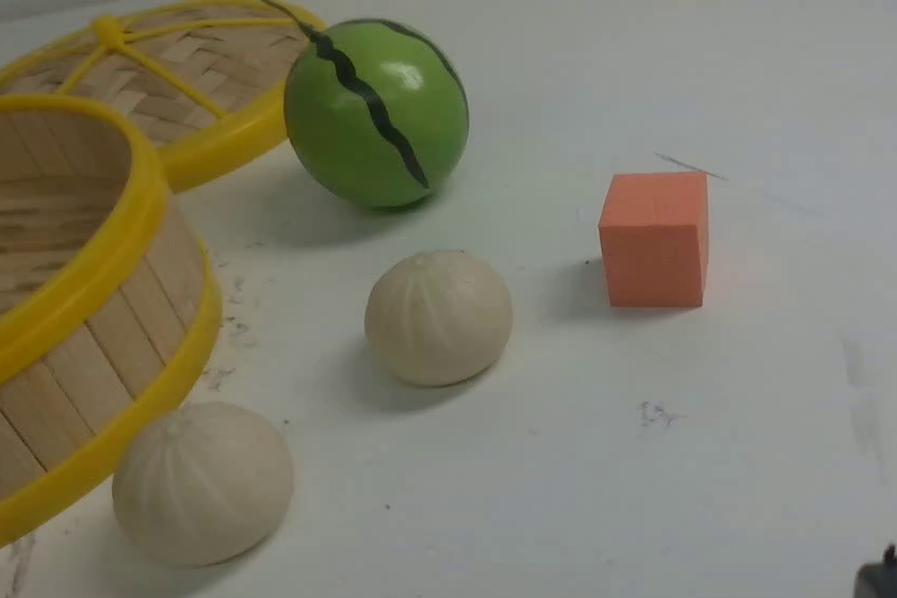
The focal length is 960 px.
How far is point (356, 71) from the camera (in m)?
0.37
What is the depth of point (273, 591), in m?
0.29
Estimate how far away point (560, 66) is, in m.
0.50
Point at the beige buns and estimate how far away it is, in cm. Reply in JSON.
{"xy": [200, 483], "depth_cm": 27.9}
